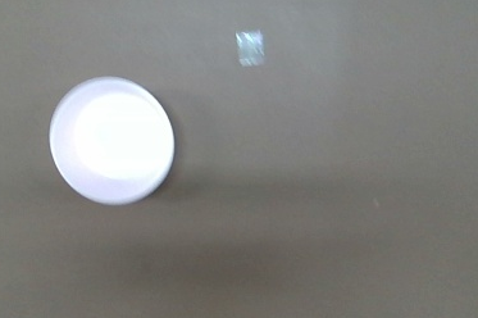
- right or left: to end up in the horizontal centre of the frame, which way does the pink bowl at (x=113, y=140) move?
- Right
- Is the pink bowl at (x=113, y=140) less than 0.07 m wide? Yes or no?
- No
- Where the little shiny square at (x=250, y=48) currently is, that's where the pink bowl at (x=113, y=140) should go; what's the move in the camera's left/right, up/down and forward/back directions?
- Right: 0.141 m, then up: 0.092 m, then back: 0.018 m
